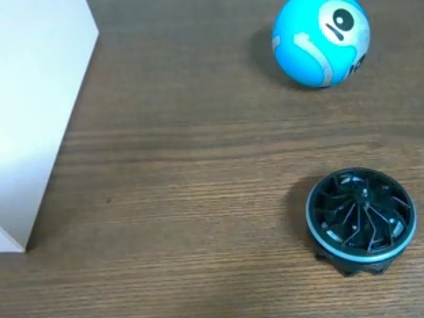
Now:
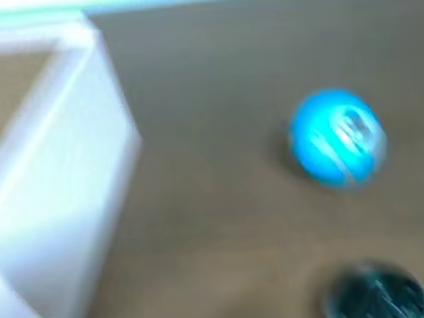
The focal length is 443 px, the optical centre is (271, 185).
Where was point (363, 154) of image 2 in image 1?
[351, 56]
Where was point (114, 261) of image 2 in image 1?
[71, 163]
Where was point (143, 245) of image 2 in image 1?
[103, 147]
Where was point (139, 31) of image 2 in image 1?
out of view
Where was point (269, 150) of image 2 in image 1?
[246, 49]
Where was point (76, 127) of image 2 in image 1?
[19, 3]
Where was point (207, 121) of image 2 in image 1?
[177, 16]
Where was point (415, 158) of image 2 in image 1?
[405, 63]
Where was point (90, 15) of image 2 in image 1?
out of view
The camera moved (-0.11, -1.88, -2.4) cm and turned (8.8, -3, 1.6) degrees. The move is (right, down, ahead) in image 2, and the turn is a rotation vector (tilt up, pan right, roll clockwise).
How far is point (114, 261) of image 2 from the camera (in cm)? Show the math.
Same point in image 1: (71, 163)
Lens distortion: small
Corrected for the turn = (71, 163) rotated by (-8.8, 3, -1.6) degrees = (98, 236)
Shift in y = 236 - 261 = -25 px
Pixels from centre = 236 - 185 = 51 px
Depth = (focal length * move down - pixels from centre * move ahead) / shift = (443 * (-1.88) - 51 * (-2.4)) / (-25) = (-832.84 - (-122.4)) / (-25) = -710.44 / (-25) = 28.4 cm
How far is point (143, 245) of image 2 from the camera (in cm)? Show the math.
Same point in image 1: (103, 147)
Lens distortion: small
Corrected for the turn = (103, 147) rotated by (-8.8, 3, -1.6) degrees = (129, 220)
Shift in y = 220 - 245 = -25 px
Pixels from centre = 220 - 185 = 35 px
Depth = (focal length * move down - pixels from centre * move ahead) / shift = (443 * (-1.88) - 35 * (-2.4)) / (-25) = (-832.84 - (-84)) / (-25) = -748.84 / (-25) = 30.0 cm
